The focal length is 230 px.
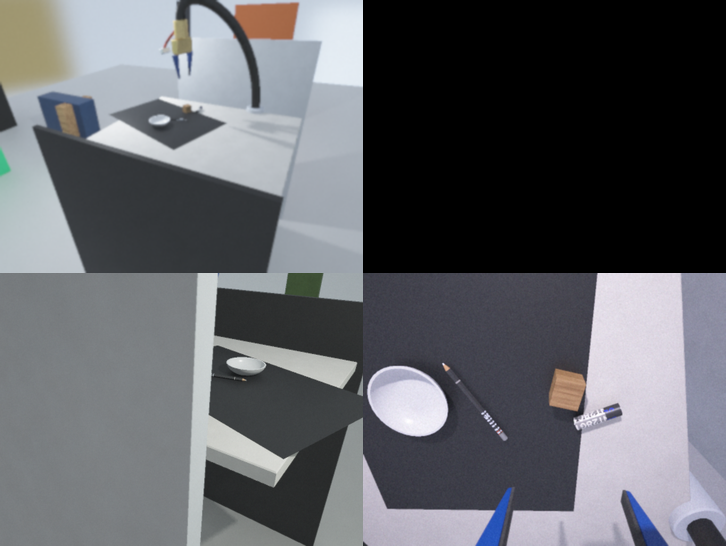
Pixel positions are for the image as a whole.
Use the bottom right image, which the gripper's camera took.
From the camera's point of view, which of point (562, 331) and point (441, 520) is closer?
point (562, 331)

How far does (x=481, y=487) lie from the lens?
402mm

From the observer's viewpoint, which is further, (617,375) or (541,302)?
(617,375)

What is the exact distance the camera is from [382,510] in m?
0.43

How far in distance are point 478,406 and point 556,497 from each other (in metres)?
0.22

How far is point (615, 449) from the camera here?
0.36 meters

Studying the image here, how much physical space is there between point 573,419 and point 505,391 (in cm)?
10.1

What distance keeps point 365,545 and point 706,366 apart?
3.476 feet

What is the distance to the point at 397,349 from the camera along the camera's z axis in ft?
0.96

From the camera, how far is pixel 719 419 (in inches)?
26.42

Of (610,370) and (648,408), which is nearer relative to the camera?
(610,370)

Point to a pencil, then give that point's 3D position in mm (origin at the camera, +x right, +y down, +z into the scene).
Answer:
(475, 402), at (-95, -9, 318)

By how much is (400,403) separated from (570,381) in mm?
237

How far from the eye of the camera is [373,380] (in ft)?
0.94

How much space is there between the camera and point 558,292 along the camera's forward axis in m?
0.26

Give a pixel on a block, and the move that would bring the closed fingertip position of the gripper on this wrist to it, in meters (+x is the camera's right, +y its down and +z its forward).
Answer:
(566, 389), offset (0.012, -0.076, 0.131)

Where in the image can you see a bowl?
[408, 400]

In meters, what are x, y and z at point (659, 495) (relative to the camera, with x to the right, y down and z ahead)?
(0.201, 0.151, 0.408)

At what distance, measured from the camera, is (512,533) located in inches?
18.05

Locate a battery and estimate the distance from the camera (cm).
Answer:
[598,416], 31.5 cm

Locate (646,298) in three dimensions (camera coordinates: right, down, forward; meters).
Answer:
(0.116, -0.126, 0.264)
